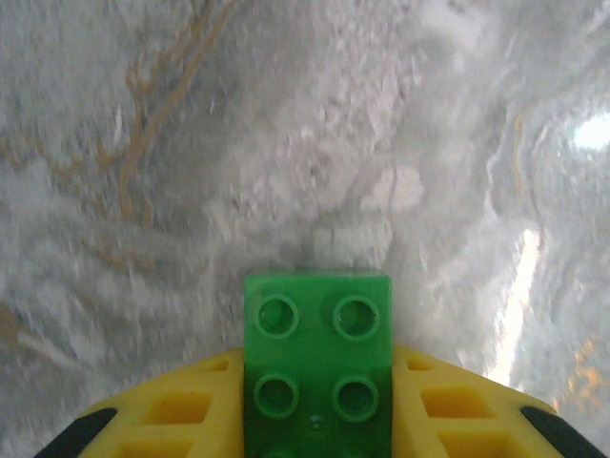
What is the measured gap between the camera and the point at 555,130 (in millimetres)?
96

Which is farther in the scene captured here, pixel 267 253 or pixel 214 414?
pixel 267 253

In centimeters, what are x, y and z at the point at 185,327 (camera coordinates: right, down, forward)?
(-3.3, 2.6, 10.0)

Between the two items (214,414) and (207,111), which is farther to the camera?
(207,111)

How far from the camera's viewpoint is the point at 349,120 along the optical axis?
3.85 inches

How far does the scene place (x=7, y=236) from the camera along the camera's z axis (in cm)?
10.1

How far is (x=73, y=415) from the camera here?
0.062 m

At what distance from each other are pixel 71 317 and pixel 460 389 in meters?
0.099

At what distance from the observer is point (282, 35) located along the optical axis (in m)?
0.098

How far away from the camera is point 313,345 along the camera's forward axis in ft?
0.258

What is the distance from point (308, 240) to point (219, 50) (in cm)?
5.6

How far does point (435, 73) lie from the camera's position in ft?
0.318

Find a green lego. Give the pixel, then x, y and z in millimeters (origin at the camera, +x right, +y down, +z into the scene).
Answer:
(316, 372), at (2, 30, 78)

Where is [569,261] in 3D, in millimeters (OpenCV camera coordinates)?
(68, 8, 96)

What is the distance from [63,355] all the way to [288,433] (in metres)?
0.067

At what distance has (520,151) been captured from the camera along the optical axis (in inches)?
3.80

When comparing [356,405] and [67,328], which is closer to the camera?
[356,405]
